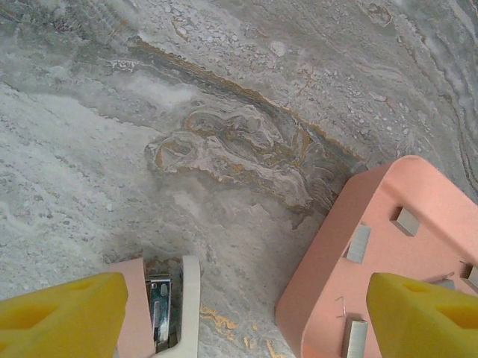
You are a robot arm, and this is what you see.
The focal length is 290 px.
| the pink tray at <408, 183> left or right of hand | right |
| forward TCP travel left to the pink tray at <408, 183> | 9.7 cm |
